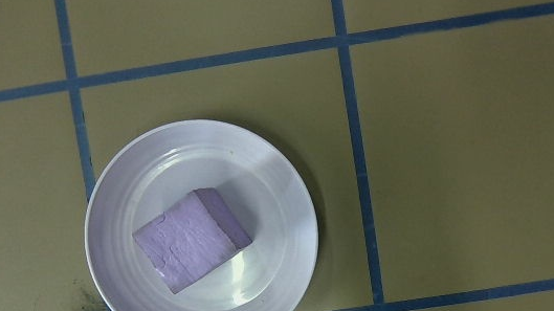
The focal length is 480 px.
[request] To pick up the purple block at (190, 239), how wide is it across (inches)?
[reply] Approximately 3.1 inches.
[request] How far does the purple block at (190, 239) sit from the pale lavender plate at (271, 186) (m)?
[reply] 0.083 meters or so.
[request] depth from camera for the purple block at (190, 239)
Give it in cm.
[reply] Estimated at 39.2 centimeters.
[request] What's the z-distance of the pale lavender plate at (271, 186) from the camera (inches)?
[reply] It's 16.7 inches away.
